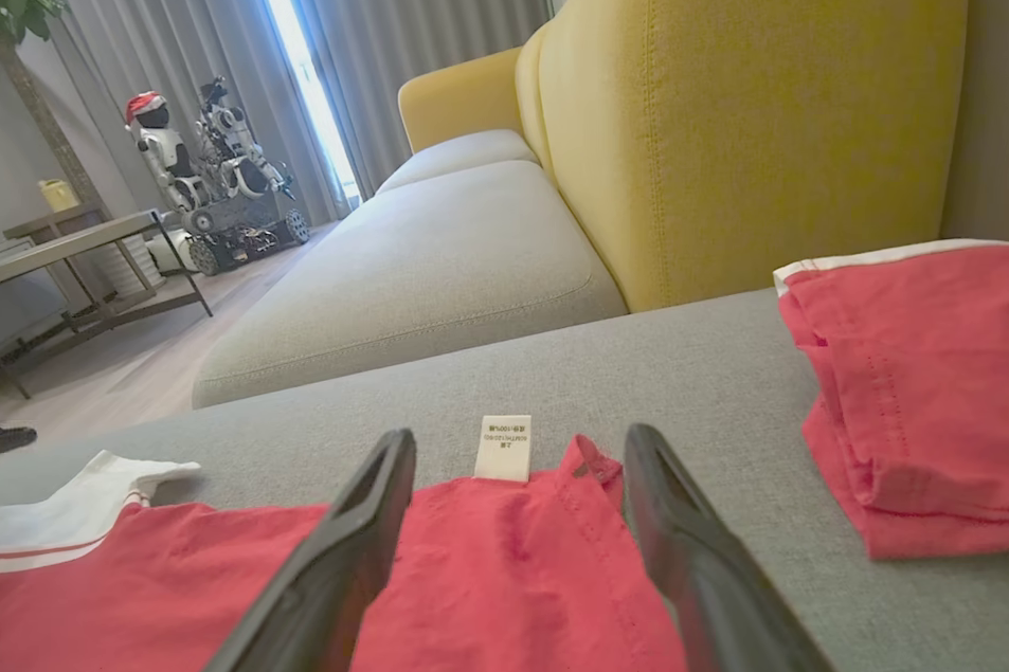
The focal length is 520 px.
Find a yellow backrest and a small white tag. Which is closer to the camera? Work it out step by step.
Yellow backrest: pixel (740, 102), depth ≈ 44.2 cm
Small white tag: pixel (505, 430), depth ≈ 27.2 cm
Comparison: 27.2 < 44.2
Closer: small white tag
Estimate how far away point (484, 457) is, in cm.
25.7
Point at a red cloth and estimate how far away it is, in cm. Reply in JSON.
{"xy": [1000, 352], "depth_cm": 18.6}
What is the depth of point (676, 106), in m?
0.449
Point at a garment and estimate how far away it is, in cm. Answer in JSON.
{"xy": [58, 633], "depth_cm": 23.3}
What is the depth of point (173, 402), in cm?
150.2
